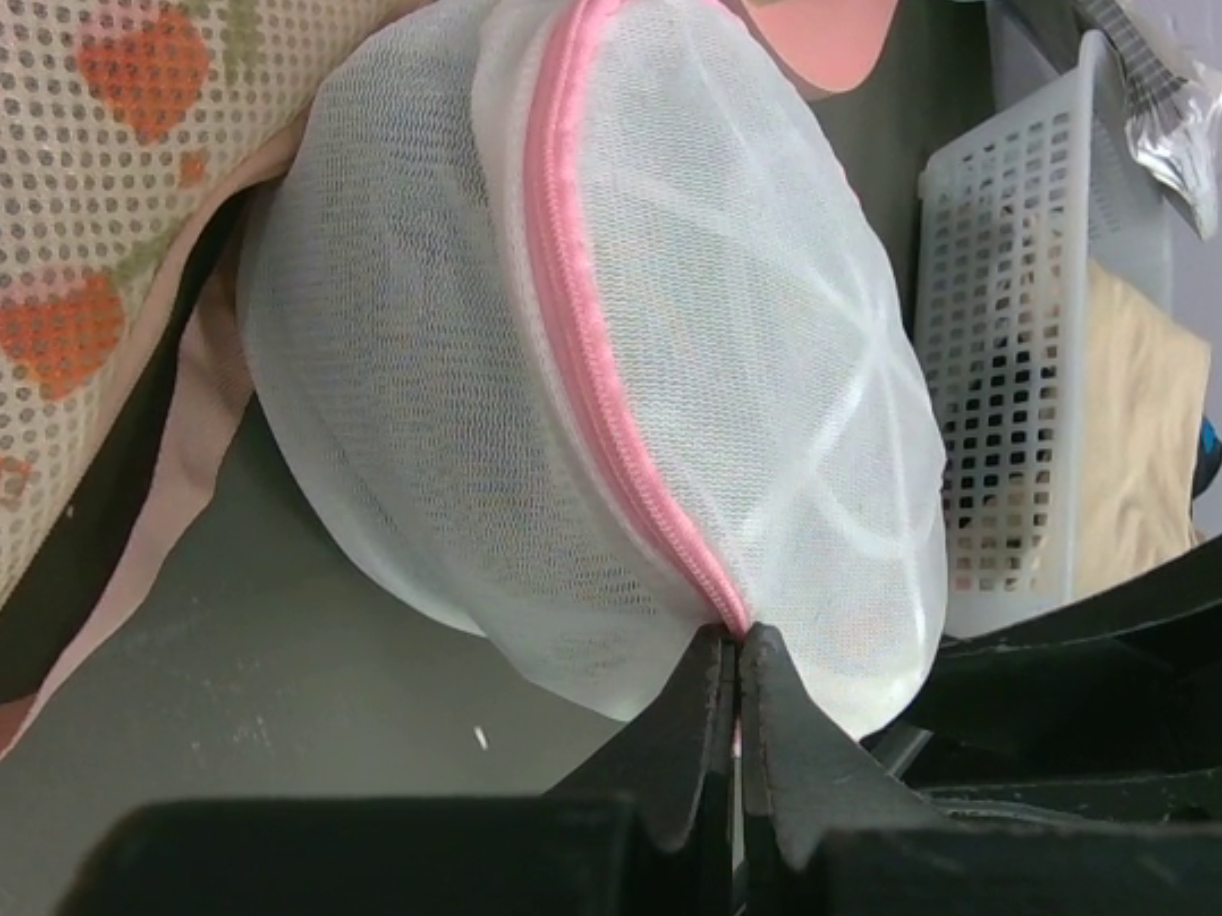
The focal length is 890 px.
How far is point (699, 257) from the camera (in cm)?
14.7
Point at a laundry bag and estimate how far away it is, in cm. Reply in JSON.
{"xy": [592, 393], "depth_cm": 12.7}
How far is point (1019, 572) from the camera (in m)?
0.429
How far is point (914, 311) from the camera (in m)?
0.516
